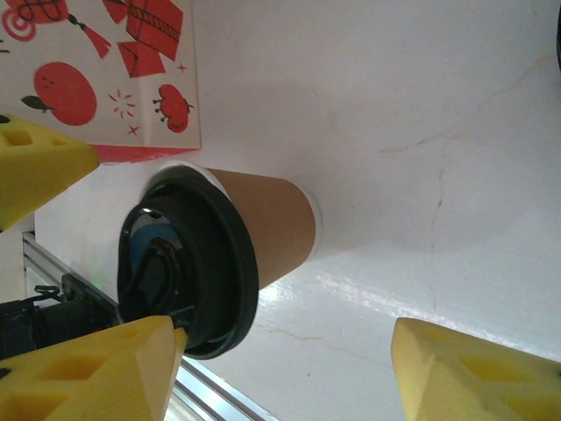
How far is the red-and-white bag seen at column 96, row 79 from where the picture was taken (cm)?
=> 23.1cm.
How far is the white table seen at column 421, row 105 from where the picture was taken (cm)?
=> 18.5cm.
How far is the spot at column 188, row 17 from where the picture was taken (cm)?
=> 29.2cm.
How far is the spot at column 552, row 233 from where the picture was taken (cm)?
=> 15.3cm.
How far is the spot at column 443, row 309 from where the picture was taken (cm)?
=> 18.6cm.
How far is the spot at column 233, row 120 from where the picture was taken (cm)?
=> 27.5cm.
